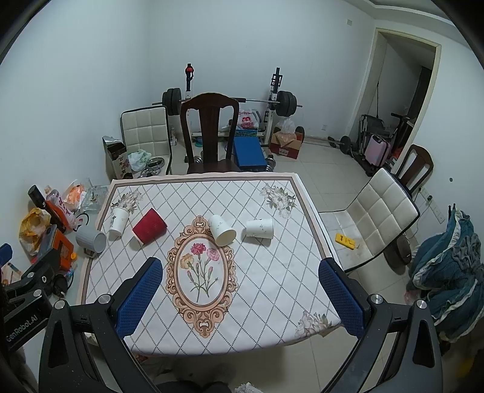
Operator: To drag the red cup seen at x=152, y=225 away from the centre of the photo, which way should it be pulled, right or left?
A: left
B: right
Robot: A
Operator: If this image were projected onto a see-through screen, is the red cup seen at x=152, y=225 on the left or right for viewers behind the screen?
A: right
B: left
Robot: A
